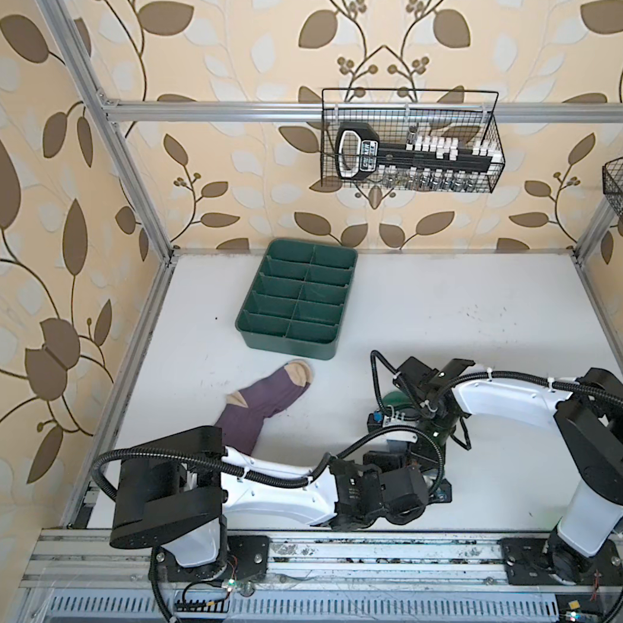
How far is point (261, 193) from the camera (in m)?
1.110
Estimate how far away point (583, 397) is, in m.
0.515
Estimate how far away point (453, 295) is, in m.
1.146
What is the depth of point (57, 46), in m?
0.822
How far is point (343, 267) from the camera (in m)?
1.108
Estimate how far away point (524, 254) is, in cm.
123.5
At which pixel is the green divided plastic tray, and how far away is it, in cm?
(296, 299), 103.8 cm
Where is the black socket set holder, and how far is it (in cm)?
(422, 161), 84.7 cm
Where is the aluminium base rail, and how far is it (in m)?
(66, 578), 0.736 m
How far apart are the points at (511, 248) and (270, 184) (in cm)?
69.4
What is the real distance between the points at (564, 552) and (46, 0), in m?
1.249
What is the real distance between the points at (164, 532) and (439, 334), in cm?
76.6
